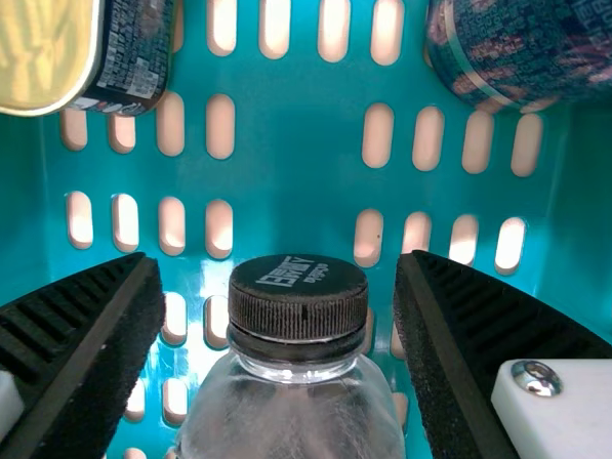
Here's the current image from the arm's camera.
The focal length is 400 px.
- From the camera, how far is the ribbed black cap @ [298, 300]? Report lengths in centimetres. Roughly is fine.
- 10 centimetres
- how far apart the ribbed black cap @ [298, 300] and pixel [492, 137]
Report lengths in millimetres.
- 96 millimetres
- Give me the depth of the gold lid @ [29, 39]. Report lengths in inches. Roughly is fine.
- 4 inches
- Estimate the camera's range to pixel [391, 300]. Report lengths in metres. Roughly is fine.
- 0.15 metres
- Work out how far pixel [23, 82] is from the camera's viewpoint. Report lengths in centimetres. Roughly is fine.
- 9 centimetres
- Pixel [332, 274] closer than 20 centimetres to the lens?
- yes
